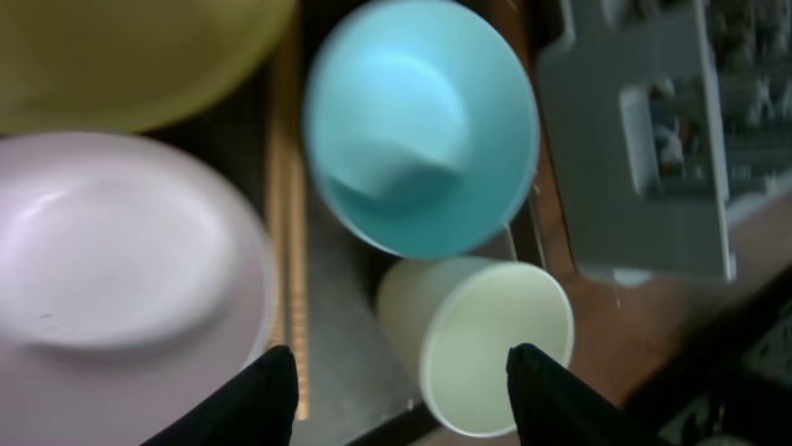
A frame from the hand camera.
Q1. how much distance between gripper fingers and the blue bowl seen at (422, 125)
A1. It measures 163 mm.

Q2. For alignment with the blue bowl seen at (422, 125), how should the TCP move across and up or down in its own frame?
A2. The gripper should go 14 mm right and 21 mm up.

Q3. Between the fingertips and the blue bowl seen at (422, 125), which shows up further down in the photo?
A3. In the photo, the fingertips appear further down.

